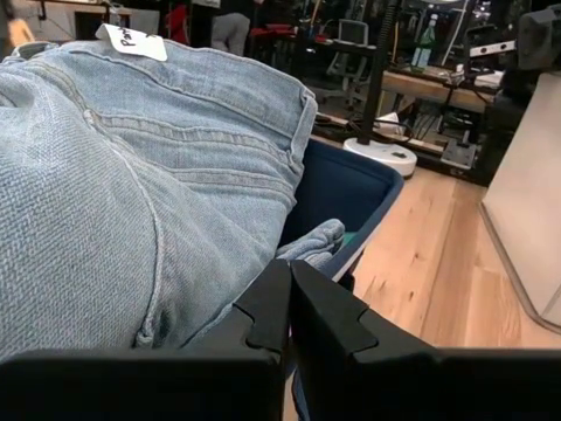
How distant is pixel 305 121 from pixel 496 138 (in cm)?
53.7

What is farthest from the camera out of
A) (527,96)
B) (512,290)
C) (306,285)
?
(527,96)

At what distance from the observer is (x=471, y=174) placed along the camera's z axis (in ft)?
2.343

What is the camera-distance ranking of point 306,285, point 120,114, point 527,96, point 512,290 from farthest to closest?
point 527,96 → point 512,290 → point 120,114 → point 306,285

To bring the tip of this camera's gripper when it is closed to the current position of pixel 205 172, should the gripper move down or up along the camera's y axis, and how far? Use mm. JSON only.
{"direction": "up", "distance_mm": 43}

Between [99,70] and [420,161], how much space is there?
65.2cm

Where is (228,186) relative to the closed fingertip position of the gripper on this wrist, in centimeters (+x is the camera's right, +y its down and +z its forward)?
(-3.4, -3.5, 11.6)

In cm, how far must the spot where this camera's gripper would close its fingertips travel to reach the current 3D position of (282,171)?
16.4

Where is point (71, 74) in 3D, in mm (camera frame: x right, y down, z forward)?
(-121, -79, 210)

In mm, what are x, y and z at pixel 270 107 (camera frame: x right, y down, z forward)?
(-8, -74, 270)

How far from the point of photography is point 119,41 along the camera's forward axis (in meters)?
0.228

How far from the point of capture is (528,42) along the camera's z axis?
444mm

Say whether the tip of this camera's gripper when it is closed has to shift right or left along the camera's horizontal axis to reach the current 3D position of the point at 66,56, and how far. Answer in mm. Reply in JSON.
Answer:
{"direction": "left", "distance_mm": 129}

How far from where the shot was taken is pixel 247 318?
0.227 ft

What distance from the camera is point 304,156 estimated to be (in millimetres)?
300

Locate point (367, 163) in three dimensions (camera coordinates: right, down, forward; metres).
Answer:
(0.063, -0.034, 0.281)

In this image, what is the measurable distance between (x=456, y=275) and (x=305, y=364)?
393 mm

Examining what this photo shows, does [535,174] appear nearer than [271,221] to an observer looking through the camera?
No

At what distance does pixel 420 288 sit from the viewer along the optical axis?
397mm

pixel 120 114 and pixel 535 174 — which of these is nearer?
pixel 120 114

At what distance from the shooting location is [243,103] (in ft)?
0.854

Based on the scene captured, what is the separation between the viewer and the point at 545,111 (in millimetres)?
498

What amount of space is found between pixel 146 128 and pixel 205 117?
4.5cm

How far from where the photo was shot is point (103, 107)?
0.693 feet

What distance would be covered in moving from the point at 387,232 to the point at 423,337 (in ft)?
0.583

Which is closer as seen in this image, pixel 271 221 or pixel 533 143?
pixel 271 221

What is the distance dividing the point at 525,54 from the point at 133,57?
438mm
